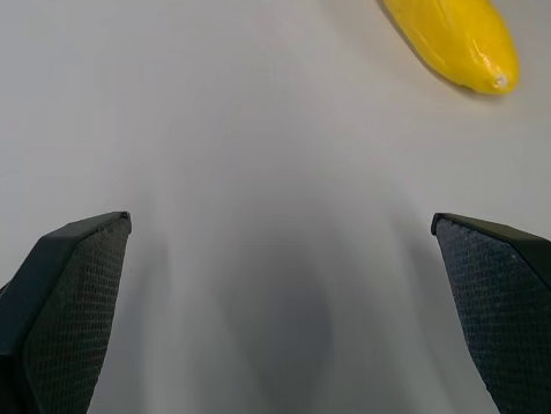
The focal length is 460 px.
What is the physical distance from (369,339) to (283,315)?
0.073ft

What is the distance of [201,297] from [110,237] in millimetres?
40

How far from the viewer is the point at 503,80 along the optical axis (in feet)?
0.556

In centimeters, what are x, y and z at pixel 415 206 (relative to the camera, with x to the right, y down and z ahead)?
(4.3, 0.0, 14.5)

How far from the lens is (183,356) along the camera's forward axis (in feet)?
0.365

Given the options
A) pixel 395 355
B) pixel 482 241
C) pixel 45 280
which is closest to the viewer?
pixel 45 280

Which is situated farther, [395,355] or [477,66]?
[477,66]

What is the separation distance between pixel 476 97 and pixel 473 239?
0.114 metres

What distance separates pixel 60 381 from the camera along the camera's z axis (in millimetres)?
65

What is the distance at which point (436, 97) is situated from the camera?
0.181 metres

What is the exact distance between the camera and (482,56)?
17.0cm

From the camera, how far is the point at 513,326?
0.250 ft

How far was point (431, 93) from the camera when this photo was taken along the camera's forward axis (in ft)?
0.600

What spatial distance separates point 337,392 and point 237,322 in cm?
2.9

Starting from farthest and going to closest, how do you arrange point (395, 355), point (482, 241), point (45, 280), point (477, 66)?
point (477, 66) → point (395, 355) → point (482, 241) → point (45, 280)

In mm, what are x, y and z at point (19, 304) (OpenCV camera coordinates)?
(-36, 14, 61)

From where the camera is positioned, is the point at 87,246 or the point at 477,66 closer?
the point at 87,246

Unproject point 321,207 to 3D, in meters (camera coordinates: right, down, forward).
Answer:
(0.014, 0.000, 0.143)

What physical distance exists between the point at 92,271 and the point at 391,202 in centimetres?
9.7

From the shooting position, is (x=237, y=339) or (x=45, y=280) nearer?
(x=45, y=280)

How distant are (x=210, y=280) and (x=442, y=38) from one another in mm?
129

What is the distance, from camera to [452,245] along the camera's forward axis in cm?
9.8

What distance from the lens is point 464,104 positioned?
0.589 feet
